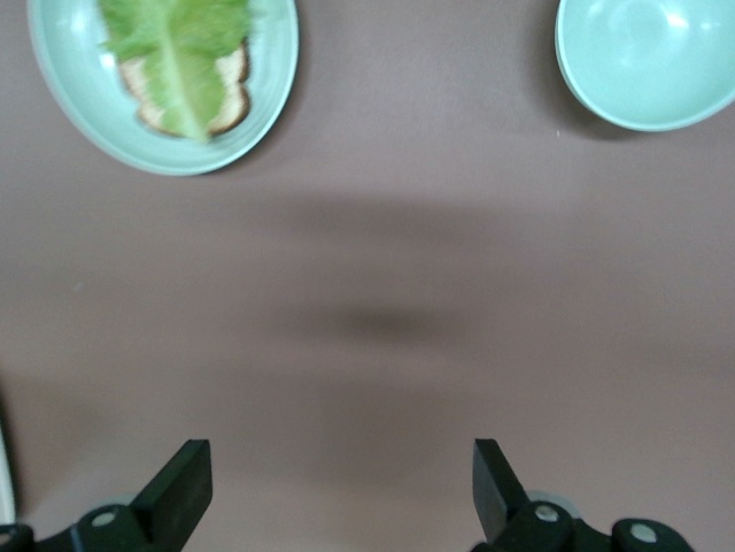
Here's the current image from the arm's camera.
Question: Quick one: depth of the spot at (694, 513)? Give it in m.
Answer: The spot at (694, 513) sits about 0.431 m away.

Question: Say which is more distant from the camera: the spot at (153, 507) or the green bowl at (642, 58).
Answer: The green bowl at (642, 58) is further away.

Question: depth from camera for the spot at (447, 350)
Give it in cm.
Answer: It's about 40.4 cm away.

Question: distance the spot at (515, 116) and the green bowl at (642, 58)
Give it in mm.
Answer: Around 95 mm, point to point.

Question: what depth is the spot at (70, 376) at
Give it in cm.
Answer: Somewhere near 44.9 cm.

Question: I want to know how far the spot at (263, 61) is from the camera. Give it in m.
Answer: Approximately 0.344 m.

